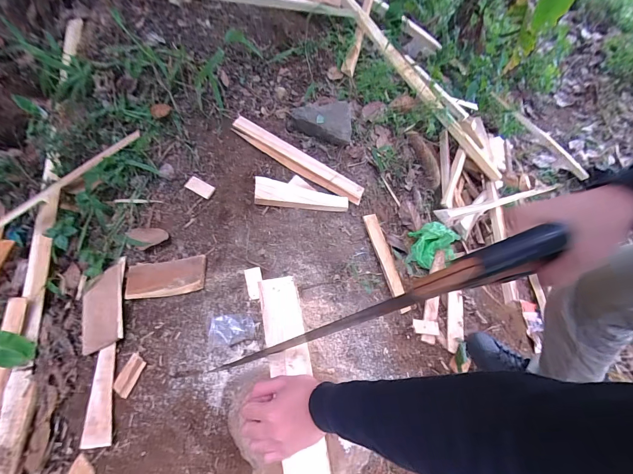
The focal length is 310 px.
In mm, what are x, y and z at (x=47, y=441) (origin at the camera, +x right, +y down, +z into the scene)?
(-562, 430, 650)

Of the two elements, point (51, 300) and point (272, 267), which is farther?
point (51, 300)

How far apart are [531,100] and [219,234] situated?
7.651 feet

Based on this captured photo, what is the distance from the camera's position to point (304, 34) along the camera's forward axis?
1.008 metres

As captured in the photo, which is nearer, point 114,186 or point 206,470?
point 206,470

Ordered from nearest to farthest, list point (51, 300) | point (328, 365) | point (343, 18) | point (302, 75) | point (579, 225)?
point (579, 225) → point (328, 365) → point (51, 300) → point (302, 75) → point (343, 18)

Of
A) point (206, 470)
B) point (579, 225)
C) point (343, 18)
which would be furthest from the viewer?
point (343, 18)

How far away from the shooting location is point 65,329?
75.5cm

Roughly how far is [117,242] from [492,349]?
1.033 metres

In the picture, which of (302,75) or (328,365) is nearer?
(328,365)

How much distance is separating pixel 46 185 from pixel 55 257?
0.206m

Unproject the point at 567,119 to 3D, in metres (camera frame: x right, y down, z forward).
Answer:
(1.647, -0.771, 2.041)

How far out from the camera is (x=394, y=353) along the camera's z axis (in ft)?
2.435

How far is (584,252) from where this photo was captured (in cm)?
25.9

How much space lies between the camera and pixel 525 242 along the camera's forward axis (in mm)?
277

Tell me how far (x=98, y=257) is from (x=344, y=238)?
0.630 m

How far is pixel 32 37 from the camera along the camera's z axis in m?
1.413

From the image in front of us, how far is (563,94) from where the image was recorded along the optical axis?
7.218ft

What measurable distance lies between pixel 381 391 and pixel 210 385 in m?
0.417

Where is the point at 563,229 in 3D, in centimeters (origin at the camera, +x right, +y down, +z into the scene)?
(20.8, -0.6, 26.2)

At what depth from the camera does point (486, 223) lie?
1141 millimetres

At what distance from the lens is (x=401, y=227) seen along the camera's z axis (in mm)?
1024

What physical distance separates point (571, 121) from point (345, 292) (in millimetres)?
2225
